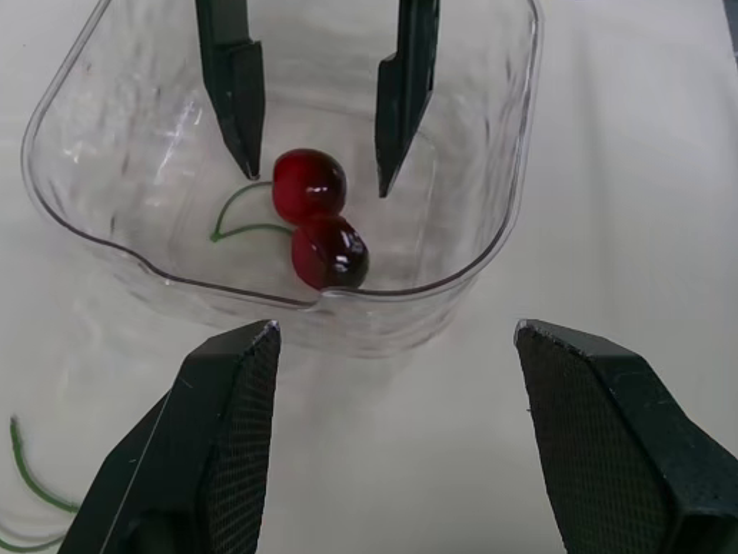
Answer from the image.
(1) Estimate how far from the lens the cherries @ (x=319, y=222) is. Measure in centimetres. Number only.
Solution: 21.8
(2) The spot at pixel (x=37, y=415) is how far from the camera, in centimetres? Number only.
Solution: 20.1
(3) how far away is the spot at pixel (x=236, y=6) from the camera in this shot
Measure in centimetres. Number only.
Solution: 19.7
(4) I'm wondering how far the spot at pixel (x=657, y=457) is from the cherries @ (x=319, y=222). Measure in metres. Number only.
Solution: 0.170
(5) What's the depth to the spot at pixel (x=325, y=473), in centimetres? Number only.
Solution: 19.5
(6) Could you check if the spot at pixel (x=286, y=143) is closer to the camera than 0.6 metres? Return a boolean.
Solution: true
